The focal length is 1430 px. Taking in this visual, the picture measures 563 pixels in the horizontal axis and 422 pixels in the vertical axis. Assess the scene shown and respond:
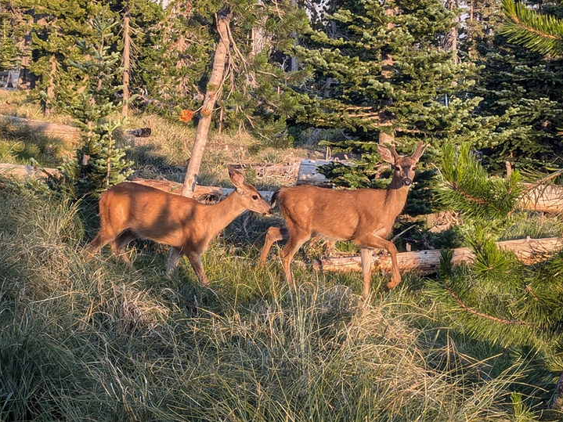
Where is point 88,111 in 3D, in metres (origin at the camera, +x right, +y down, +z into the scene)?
(-2.54, -1.31, 18.77)

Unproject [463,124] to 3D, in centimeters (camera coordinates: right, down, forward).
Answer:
(235, -111, 1844)

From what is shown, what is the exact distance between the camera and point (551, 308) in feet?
28.5

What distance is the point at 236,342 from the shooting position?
10615mm

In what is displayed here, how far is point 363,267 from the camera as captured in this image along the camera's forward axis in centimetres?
1727

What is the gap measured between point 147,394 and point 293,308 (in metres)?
2.28

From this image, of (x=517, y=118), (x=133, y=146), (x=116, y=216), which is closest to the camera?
(x=116, y=216)

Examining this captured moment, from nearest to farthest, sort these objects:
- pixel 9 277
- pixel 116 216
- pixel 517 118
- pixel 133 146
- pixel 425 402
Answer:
pixel 425 402 → pixel 9 277 → pixel 116 216 → pixel 517 118 → pixel 133 146

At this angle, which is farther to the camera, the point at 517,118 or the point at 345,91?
the point at 517,118

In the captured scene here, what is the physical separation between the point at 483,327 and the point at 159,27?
37784 mm

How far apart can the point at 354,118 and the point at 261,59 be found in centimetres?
145

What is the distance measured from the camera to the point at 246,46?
20279 mm

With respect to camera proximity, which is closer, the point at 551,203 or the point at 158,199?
the point at 551,203

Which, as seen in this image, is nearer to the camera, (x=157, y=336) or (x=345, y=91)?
(x=157, y=336)

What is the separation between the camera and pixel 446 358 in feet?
37.7

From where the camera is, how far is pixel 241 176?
17.8 metres

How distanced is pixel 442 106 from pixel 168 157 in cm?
1538

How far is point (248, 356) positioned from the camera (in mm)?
9640

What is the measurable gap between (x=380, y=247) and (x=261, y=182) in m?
10.8

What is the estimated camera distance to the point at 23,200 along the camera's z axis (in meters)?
18.6

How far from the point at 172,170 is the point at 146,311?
1816 cm

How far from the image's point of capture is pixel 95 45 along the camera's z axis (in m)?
43.7

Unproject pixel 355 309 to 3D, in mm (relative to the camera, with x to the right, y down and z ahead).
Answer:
(604, 810, 11746)
